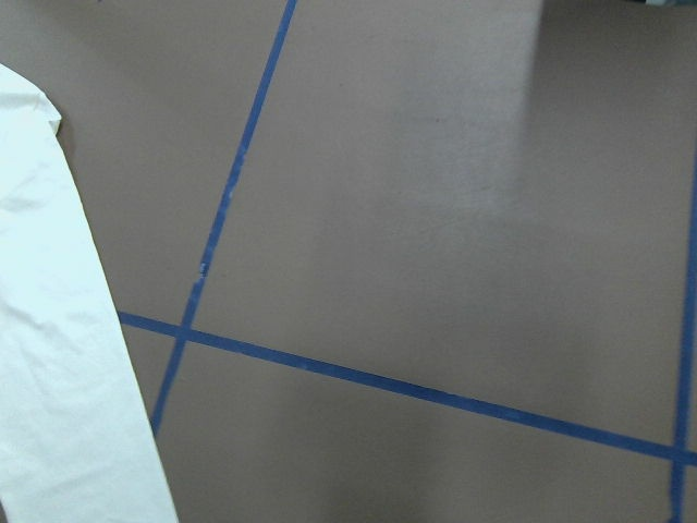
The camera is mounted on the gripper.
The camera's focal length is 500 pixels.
Nearer to camera: pixel (123, 452), or pixel (195, 160)?
Answer: pixel (123, 452)
Nearer to camera: pixel (163, 477), or pixel (465, 84)?
Answer: pixel (163, 477)
Nearer to camera: pixel (3, 161), or pixel (510, 215)?
Answer: pixel (510, 215)
distance camera pixel (456, 389)
(in m)
Answer: 0.40
Estimate the true distance between pixel (465, 84) and pixel (3, 161). (in m)
Answer: 0.46
